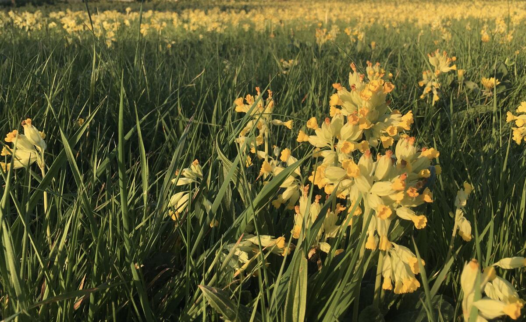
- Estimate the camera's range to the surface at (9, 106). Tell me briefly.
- Approximately 29.7 inches.
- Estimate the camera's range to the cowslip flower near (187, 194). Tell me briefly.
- Approximately 21.2 inches.
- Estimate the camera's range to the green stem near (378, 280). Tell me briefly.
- Approximately 18.4 inches.
